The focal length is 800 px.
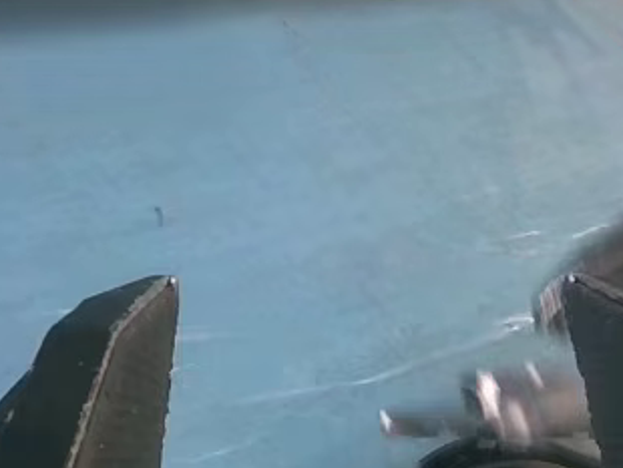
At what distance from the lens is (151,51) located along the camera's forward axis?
1.314ft

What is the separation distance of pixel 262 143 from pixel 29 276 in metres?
0.132

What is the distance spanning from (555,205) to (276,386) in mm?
188

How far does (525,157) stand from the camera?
403 mm

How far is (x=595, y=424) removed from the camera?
100mm

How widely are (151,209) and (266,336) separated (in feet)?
0.245

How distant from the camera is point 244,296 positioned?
0.276 metres

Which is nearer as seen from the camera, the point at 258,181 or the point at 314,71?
the point at 258,181

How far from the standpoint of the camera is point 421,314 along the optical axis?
0.290m

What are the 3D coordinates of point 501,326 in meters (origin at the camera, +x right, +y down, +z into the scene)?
(0.070, 0.034, 0.294)

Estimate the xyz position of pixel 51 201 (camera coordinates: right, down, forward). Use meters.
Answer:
(-0.098, -0.012, 0.293)

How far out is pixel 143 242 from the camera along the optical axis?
0.287 meters

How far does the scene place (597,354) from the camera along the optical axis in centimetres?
9.8

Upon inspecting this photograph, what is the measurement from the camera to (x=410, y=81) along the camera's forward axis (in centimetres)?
44.2

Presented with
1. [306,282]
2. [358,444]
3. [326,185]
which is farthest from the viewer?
[326,185]

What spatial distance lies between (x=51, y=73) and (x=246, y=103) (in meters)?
0.092

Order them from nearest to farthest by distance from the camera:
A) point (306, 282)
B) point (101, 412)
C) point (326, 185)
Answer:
point (101, 412), point (306, 282), point (326, 185)

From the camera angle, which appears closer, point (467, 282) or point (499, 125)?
point (467, 282)

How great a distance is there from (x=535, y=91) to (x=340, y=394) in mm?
288

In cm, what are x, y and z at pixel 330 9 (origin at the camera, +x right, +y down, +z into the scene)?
(1.2, -14.1, 49.6)

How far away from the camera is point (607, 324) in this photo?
95 millimetres

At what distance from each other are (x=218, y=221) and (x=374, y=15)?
10.01 inches
